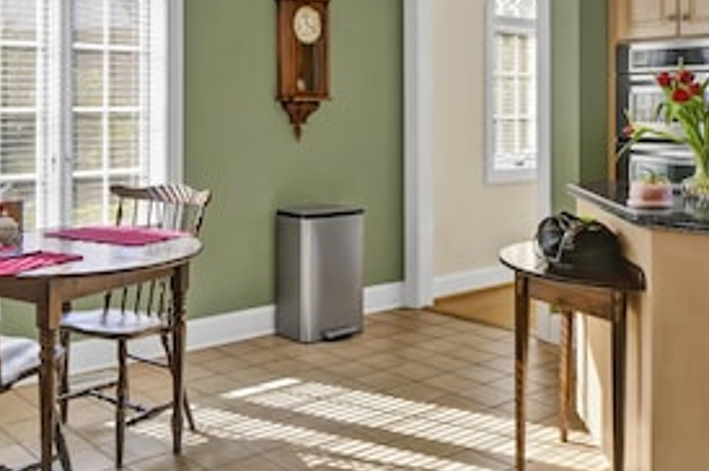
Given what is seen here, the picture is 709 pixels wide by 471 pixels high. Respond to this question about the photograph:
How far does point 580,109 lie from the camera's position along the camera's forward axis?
16.4 ft

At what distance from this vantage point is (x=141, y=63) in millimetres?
4583

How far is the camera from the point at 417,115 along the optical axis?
588 cm

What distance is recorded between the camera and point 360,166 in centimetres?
574

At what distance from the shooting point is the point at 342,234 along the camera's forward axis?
17.2 feet

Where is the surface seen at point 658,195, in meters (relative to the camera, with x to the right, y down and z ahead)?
(0.95, -0.14, 2.92)

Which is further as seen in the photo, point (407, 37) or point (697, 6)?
point (407, 37)

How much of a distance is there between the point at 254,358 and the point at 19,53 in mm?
1987

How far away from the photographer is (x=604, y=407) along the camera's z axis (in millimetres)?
3353

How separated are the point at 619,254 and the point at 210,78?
2.66 m

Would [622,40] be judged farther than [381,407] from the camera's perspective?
Yes

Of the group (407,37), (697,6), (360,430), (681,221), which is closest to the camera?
(681,221)

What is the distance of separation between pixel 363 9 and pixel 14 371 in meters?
3.55

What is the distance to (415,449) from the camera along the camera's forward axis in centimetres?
360

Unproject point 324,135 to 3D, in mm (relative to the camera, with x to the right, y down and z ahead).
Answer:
(-190, -623, 5488)

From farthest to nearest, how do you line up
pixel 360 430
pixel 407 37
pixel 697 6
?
pixel 407 37 → pixel 697 6 → pixel 360 430

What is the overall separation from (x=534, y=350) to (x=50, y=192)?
2728 mm

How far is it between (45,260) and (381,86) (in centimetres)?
327

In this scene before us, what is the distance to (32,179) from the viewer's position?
4223mm

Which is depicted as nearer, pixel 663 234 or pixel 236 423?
pixel 663 234

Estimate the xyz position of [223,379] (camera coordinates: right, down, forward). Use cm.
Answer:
(-65, 69, 442)

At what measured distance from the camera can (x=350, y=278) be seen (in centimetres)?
528

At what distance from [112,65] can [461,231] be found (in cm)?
303
